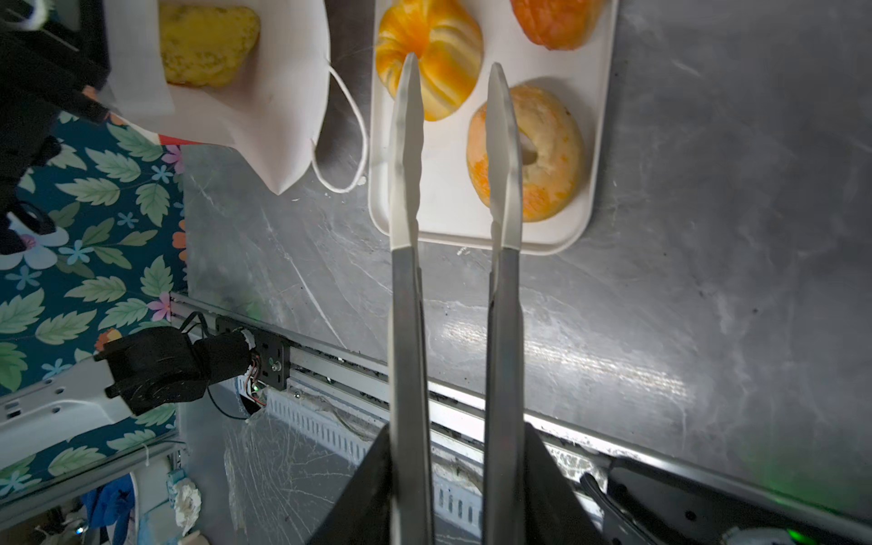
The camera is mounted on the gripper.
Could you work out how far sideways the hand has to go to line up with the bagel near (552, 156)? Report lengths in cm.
Roughly 6.8 cm right.
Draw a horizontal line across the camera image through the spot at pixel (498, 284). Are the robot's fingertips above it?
No.
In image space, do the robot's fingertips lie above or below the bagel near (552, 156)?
The robot's fingertips appear below the bagel near (552, 156) in the picture.
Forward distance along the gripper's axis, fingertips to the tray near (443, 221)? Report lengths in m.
Something like 0.216 m.
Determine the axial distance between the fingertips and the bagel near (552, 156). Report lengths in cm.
About 15.3 cm along the axis.
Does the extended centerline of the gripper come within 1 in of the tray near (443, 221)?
yes
